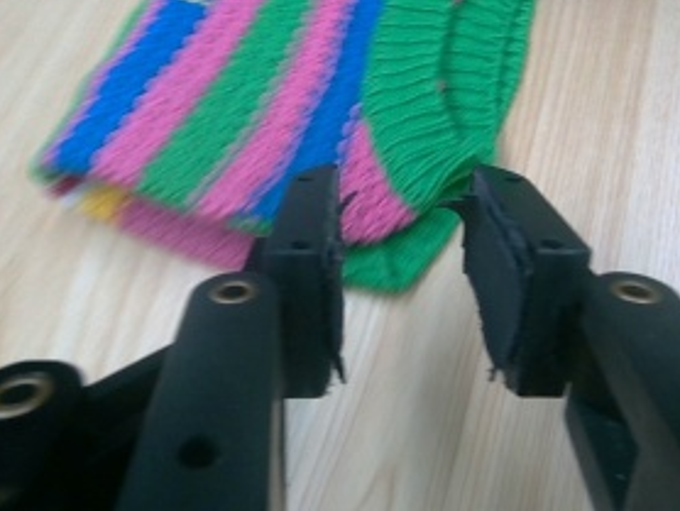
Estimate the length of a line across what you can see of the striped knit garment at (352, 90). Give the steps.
Real size ≈ 12.1 cm
Opposite edges: (111, 54), (505, 114)
Size in pixels = √((505 - 111)² + (114 - 54)²) = 399 px
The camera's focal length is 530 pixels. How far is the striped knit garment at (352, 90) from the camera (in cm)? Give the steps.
Depth = focal length · real size / size in pixels = 530 · 12.1 / 399 = 16.1 cm
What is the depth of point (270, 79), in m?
0.16
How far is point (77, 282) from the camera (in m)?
0.17
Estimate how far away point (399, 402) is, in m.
0.13
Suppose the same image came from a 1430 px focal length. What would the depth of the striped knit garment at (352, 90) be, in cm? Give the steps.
Depth = focal length · real size / size in pixels = 1430 · 12.1 / 399 = 43.4 cm
